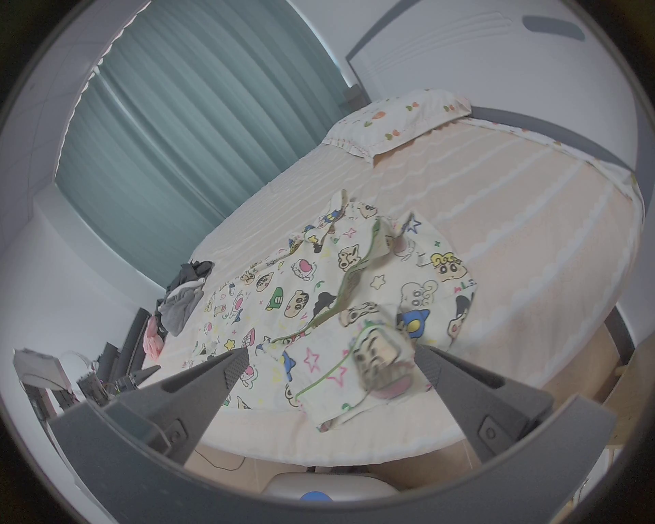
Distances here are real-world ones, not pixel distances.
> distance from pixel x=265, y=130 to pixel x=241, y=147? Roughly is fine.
approx. 250 millimetres
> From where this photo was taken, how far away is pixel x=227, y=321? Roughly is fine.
approx. 382 millimetres
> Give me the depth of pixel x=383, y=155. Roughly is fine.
approx. 448 millimetres
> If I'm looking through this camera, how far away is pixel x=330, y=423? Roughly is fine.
approx. 147 millimetres
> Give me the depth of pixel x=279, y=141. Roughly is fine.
approx. 1280 millimetres
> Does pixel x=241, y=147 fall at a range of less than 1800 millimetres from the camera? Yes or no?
yes
